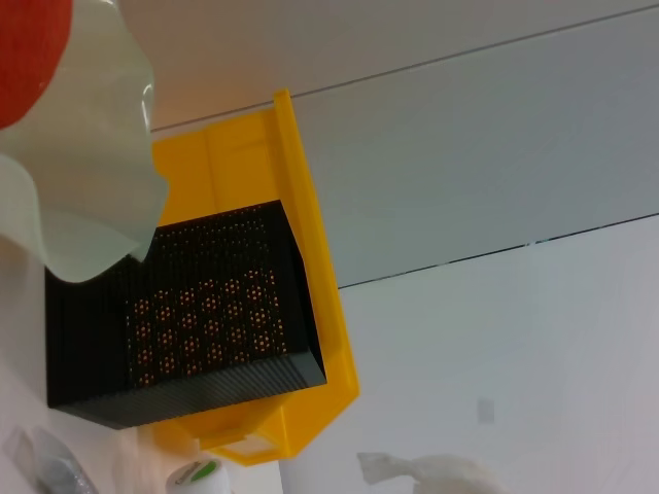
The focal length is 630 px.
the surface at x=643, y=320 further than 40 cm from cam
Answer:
Yes.
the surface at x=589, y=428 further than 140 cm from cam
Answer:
No.
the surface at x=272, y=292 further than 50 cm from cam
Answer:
No.
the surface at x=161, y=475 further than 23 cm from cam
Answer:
Yes.
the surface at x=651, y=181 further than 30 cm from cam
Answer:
Yes.
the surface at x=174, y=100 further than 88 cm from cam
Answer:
No.
